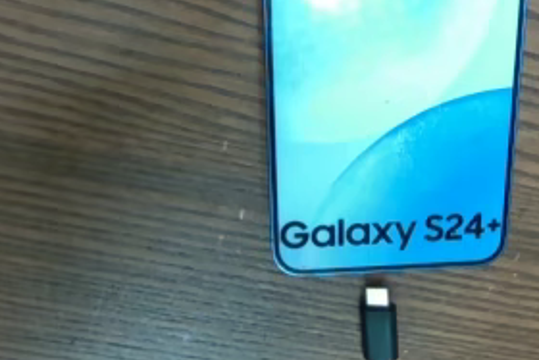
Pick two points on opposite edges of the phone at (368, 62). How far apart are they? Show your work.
True span ≈ 7.5 cm
Edges: (268, 62), (520, 62)
Span in the image = 520 − 268 = 252 px
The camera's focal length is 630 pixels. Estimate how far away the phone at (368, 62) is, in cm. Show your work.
Distance = focal length × true span / span in the image = 630 × 7.5 / 252 = 18.8 cm
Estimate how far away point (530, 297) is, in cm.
21.9
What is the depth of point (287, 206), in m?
0.19
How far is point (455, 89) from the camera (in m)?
0.19
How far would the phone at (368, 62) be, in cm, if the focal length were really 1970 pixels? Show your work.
Distance = focal length × true span / span in the image = 1970 × 7.5 / 252 = 58.6 cm
